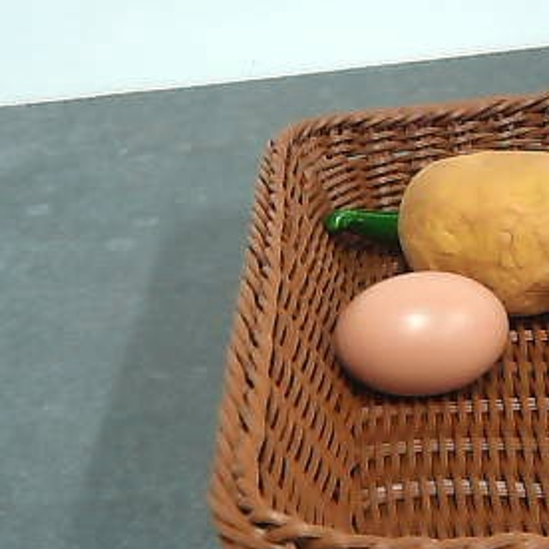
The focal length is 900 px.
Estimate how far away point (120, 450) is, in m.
0.34
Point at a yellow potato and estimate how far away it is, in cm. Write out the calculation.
Pixel: (538, 223)
Opposite edges: (530, 152), (530, 313)
Size in the image = 313 - 152 = 161 px
Physical size ≈ 6.0 cm
Distance from the camera = focal length · physical size / size in the image = 900 · 6.0 / 161 = 33.5 cm
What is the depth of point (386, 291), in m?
0.31
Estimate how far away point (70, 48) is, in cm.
68.2
